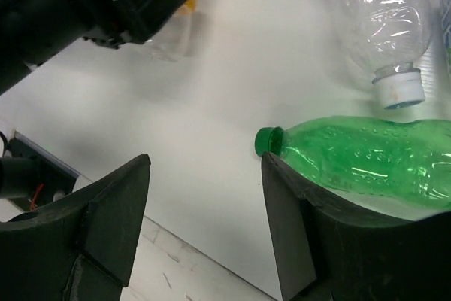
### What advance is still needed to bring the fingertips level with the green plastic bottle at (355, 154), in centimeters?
4.0 centimeters

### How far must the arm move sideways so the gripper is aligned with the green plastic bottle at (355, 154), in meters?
Right by 0.108 meters

